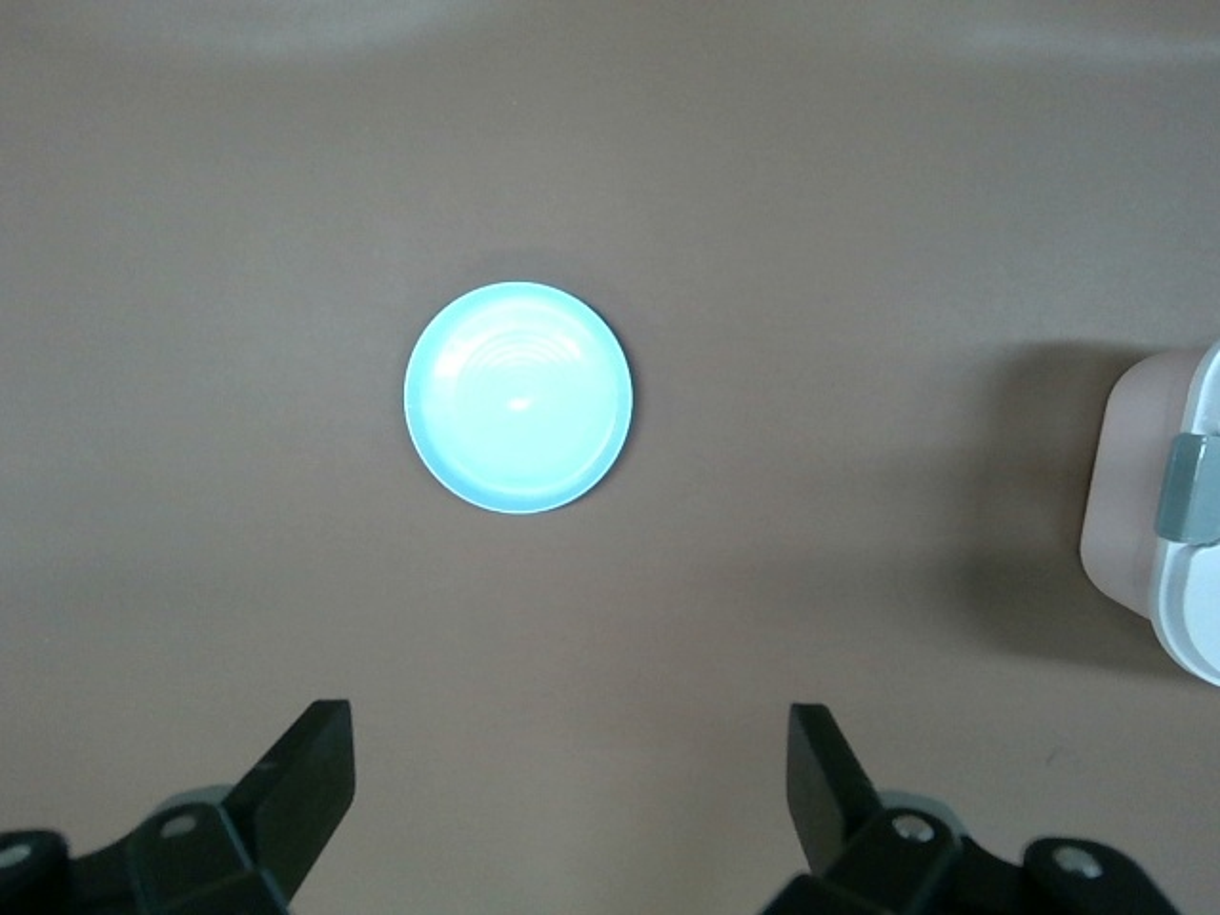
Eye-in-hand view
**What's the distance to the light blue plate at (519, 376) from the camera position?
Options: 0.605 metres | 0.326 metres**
0.605 metres

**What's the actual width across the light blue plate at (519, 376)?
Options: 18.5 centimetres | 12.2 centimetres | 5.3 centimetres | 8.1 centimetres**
18.5 centimetres

